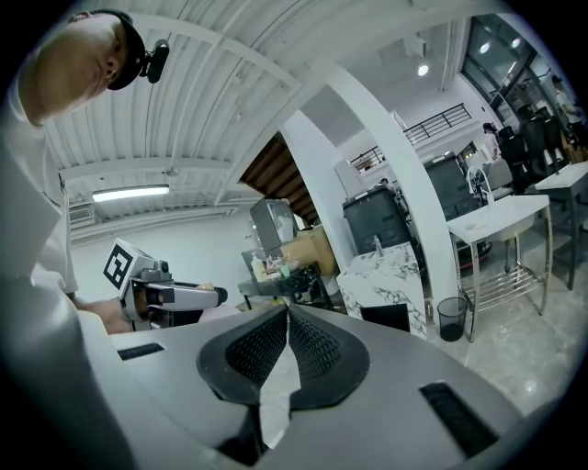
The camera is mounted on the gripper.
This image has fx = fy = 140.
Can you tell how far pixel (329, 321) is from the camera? Roughly 74 mm.
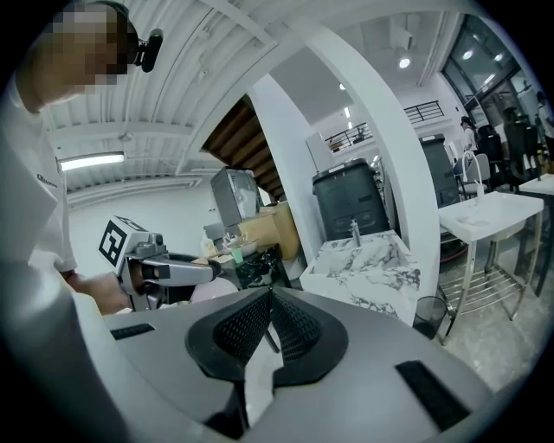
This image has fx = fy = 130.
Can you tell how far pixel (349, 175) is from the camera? Roughly 978 mm.
